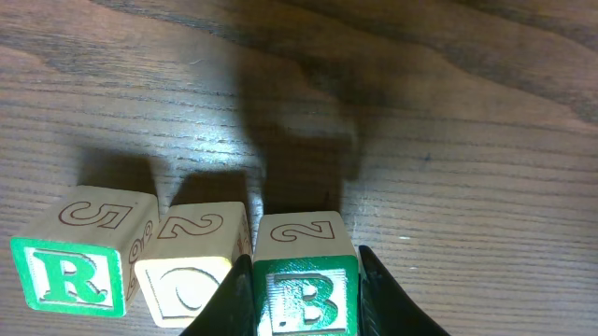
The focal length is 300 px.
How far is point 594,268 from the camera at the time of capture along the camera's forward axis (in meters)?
0.13

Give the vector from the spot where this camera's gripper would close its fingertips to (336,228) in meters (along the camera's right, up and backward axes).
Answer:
(0.014, 0.015, -0.005)

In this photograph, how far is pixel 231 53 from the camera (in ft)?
0.30

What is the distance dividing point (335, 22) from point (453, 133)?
5.5 cm

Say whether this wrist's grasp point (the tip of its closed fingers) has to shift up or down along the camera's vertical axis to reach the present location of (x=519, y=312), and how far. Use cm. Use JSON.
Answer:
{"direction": "down", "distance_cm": 3.5}

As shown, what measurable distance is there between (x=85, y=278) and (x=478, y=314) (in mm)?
164

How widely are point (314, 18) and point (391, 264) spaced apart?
10.1 centimetres

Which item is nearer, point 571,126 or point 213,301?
point 213,301

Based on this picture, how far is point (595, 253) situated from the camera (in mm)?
129

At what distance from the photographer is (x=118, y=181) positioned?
11.0 centimetres

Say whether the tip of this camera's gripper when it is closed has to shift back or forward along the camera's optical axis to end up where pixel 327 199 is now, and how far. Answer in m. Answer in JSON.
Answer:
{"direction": "forward", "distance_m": 0.020}

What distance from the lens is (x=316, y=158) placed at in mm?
108

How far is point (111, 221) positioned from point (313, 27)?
87mm

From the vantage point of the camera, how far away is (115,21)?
0.288ft

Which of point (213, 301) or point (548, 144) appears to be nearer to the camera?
point (213, 301)

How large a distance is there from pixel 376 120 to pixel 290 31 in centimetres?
4.0

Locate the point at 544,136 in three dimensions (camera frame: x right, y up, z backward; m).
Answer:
(0.088, 0.011, -0.106)

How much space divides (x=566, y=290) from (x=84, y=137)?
0.691 feet

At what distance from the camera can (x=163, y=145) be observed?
105mm

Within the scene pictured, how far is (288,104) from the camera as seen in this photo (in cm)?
9.9

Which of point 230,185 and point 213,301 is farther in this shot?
point 230,185

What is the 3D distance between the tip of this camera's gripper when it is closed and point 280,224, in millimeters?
18

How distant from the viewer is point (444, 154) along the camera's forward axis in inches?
4.25

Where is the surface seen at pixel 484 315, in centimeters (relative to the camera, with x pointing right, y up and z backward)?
(9.1, -7.1, -14.4)

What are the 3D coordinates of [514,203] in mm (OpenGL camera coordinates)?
(86, -14, -118)
